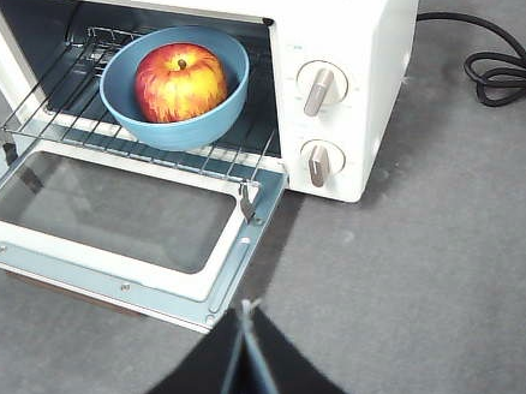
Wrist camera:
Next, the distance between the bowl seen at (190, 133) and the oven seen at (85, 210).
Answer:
distance from the bowl seen at (190, 133) to the oven seen at (85, 210) is roughly 0.185 meters
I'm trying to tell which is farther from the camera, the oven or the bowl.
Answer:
From the camera's viewpoint, the farther of the oven and the bowl is the oven.
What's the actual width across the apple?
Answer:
The apple has a width of 0.072 meters.
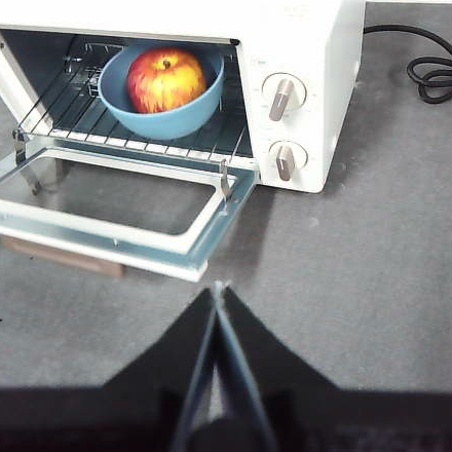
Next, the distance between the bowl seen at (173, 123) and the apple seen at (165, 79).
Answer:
distance from the bowl seen at (173, 123) to the apple seen at (165, 79) is roughly 0.040 meters
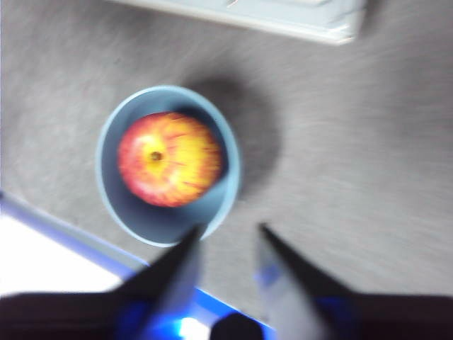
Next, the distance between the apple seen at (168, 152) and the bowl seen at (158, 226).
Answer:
distance from the apple seen at (168, 152) to the bowl seen at (158, 226) is roughly 0.071 meters
